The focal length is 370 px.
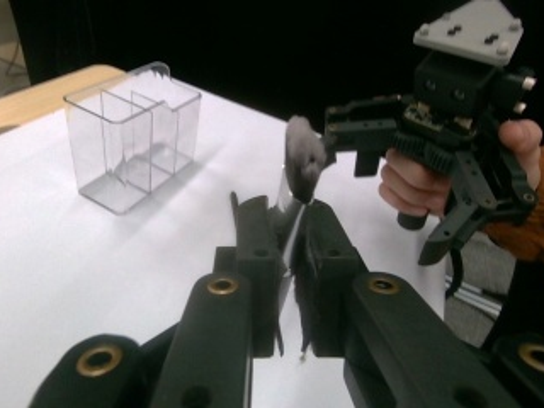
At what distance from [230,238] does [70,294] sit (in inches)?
5.72

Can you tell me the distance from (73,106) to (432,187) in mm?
284

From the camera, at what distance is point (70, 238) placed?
308 millimetres

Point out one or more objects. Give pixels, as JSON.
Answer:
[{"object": "clear box", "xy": [133, 145]}]

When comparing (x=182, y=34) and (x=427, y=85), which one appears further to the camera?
(x=182, y=34)

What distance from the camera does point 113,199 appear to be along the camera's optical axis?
1.115 feet

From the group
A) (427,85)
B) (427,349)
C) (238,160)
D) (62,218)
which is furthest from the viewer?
(238,160)

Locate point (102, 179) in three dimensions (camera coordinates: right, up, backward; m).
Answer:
(-0.155, 0.023, -0.327)

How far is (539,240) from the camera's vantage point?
12.34 inches

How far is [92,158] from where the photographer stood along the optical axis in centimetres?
31.4

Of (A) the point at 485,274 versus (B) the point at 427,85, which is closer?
(B) the point at 427,85

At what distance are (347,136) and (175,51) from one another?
1.045 metres

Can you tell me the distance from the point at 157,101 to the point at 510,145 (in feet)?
1.040

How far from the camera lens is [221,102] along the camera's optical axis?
0.564 meters

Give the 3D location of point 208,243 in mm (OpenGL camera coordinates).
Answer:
(-60, -37, -342)

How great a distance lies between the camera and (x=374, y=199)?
1.513 ft

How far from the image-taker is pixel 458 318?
4.142ft

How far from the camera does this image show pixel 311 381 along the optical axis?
0.268 m
